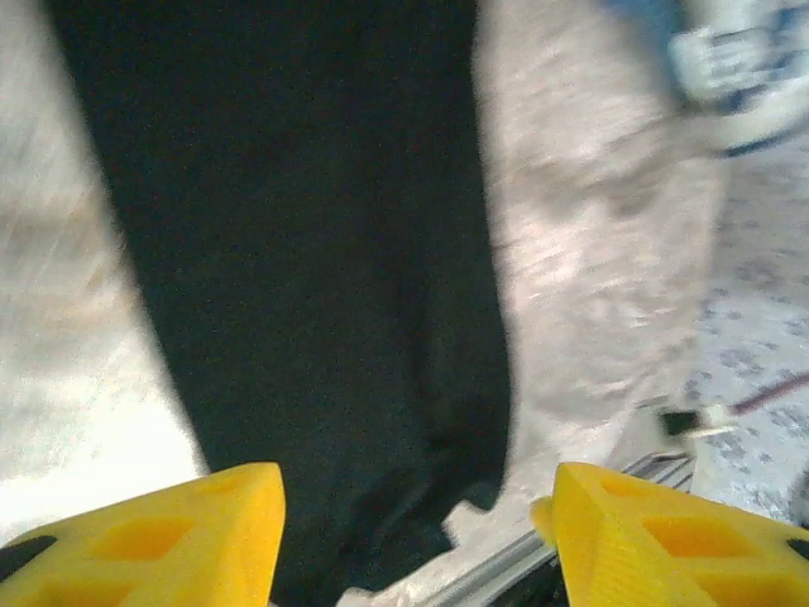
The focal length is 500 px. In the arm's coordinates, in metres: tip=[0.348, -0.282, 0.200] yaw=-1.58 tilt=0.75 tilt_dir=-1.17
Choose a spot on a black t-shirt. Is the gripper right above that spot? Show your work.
Black t-shirt: at (304, 253)
Spot straight below the gripper: (177, 336)
Gap right in the image ≈ 0.062 m
Gap up in the image ≈ 0.034 m
Image right, in the arm's axes = (cos(yaw), sin(yaw)) = (cos(-1.58), sin(-1.58)) = (-0.009, -1.000)
Image up, in the arm's axes = (-sin(yaw), cos(yaw)) = (1.000, -0.009)
Move = gap right * image right + gap up * image up = 0.062 * (-0.009, -1.000) + 0.034 * (1.000, -0.009) = (0.033, -0.062) m
Target = tip + move = (0.348, -0.282) + (0.033, -0.062) = (0.381, -0.344) m
Distance to move = sqrt(0.033^2 + (-0.062)^2) = 0.070 m
Lined up (within 0.02 m)? 0.070 >= 0.02, so no
